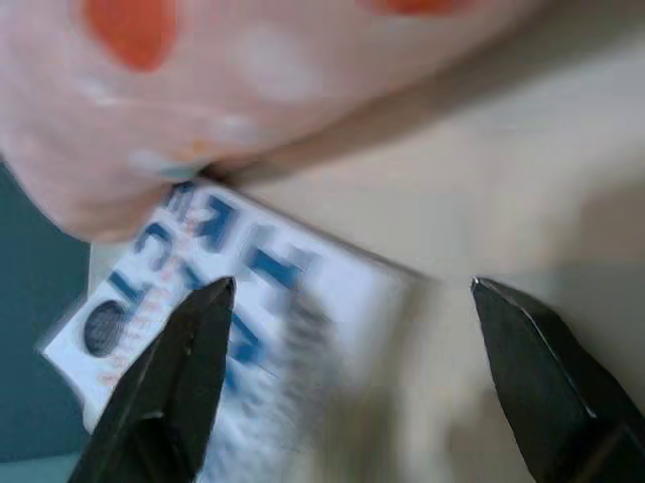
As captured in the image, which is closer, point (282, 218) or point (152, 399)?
point (152, 399)

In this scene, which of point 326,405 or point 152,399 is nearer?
point 152,399

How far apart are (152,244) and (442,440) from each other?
0.120 meters

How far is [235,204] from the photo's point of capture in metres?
0.140

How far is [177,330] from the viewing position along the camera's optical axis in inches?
3.14

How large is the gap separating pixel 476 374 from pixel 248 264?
2.69 inches

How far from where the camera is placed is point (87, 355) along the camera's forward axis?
0.174 metres

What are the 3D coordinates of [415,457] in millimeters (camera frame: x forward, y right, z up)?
(105, 24, -57)

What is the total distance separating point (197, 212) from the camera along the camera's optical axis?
0.148 m

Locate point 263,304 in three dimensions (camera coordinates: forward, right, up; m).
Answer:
(0.129, -0.018, -0.022)

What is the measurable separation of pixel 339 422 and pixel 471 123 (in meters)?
0.091

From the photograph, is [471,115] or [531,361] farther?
[471,115]

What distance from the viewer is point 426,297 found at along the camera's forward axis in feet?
0.365

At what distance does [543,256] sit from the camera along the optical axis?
96mm

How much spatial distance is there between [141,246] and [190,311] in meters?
0.077

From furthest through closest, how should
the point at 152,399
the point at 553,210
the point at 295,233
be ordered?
1. the point at 295,233
2. the point at 553,210
3. the point at 152,399

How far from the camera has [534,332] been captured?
0.078 m

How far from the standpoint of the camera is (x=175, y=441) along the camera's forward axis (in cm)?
7.1

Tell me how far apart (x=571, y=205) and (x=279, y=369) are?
8.6 cm

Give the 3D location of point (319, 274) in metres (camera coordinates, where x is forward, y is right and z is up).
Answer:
(0.119, -0.001, -0.011)

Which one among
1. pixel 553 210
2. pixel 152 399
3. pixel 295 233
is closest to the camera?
pixel 152 399

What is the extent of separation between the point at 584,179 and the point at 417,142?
0.143 ft

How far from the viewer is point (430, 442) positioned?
0.103 meters
